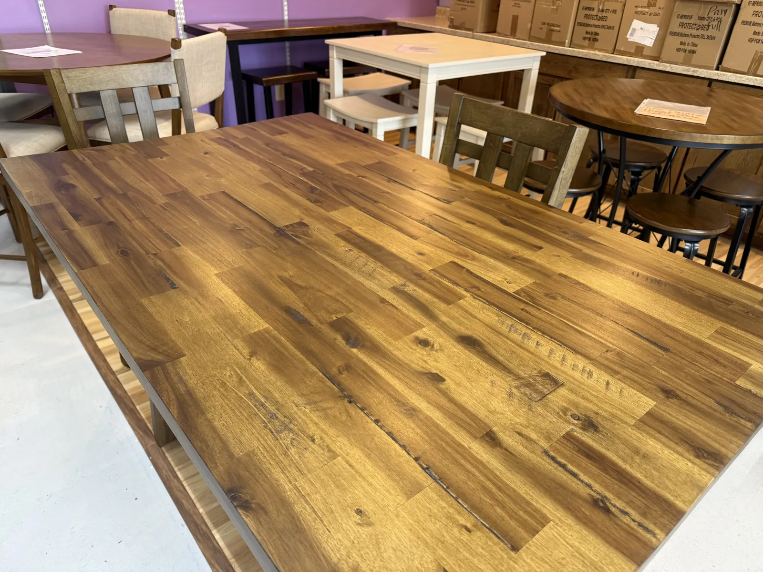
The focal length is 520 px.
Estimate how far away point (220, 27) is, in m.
3.59
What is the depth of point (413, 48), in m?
2.72
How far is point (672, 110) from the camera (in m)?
2.04
